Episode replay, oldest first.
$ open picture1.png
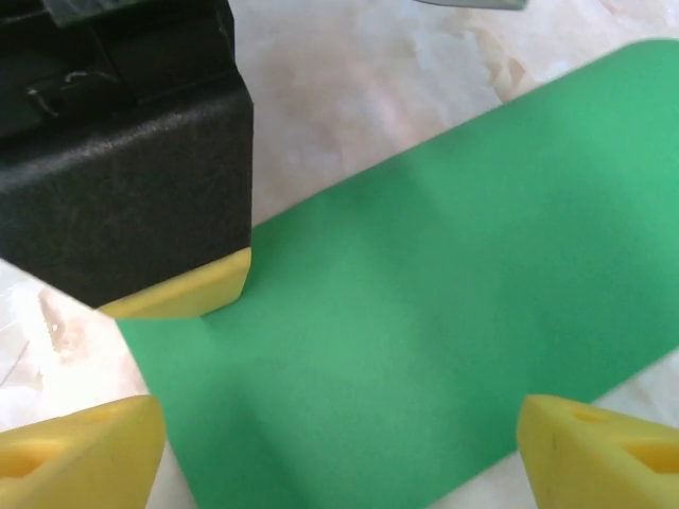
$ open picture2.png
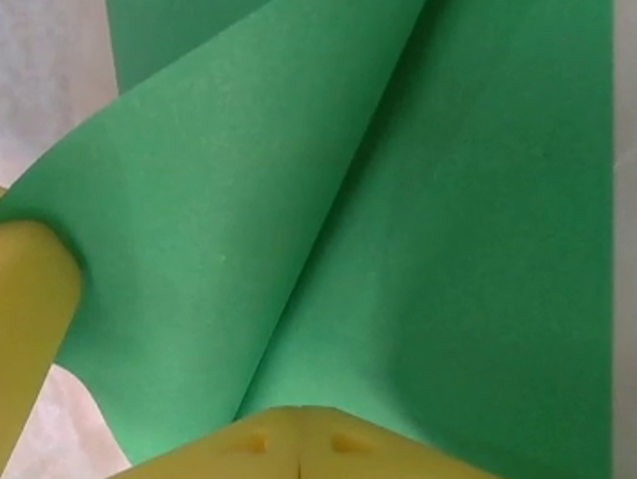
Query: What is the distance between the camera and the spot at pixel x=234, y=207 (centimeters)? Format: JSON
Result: {"result_cm": 8.9}
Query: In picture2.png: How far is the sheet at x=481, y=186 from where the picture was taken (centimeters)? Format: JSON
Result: {"result_cm": 8.3}
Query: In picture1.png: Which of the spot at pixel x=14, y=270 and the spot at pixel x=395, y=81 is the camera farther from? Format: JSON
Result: {"result": "spot at pixel x=395, y=81"}
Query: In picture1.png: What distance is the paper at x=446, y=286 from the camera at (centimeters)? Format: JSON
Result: {"result_cm": 14.1}
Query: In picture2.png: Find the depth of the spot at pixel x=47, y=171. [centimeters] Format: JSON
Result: {"result_cm": 8.9}
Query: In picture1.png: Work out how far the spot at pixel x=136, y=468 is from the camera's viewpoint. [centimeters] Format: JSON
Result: {"result_cm": 8.2}
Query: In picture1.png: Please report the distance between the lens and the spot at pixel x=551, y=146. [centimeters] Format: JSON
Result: {"result_cm": 16.6}
